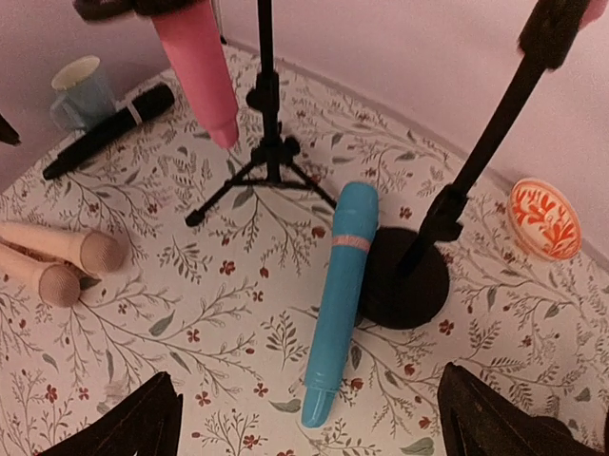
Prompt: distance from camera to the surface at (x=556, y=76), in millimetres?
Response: approx. 282 mm

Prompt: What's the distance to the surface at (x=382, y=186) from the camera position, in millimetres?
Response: approx. 395 mm

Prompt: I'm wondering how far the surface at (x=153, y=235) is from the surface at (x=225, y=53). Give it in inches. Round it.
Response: approx. 16 in

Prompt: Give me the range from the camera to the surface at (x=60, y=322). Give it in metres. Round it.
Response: approx. 0.28 m

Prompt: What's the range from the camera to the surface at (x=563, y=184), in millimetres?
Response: approx. 364 mm

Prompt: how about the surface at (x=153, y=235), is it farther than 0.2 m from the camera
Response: yep

